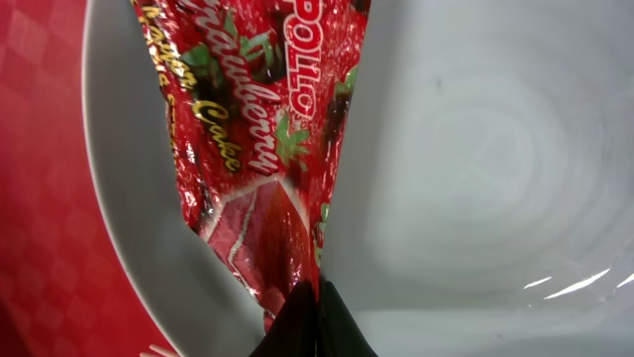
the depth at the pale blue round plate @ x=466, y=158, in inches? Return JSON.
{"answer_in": 3.1}
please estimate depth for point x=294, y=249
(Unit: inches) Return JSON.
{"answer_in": 3.7}
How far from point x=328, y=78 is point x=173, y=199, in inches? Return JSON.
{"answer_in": 2.4}
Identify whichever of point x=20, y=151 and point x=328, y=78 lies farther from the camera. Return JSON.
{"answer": "point x=20, y=151"}
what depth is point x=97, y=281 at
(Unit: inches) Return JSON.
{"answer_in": 4.7}
